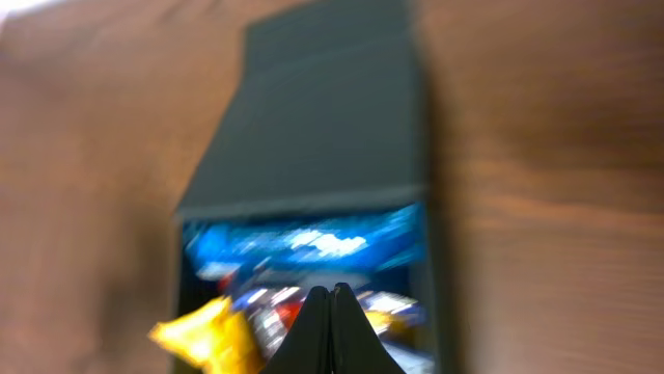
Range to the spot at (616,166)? Roughly 22.4 centimetres from the viewpoint.
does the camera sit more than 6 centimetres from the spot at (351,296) Yes
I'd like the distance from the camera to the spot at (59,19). It's roughly 60.0 centimetres from the lens.
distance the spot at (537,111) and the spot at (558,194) That's roughly 6.4 centimetres.
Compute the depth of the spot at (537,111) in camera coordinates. Looks like 25.0 centimetres.
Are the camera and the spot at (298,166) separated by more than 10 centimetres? Yes
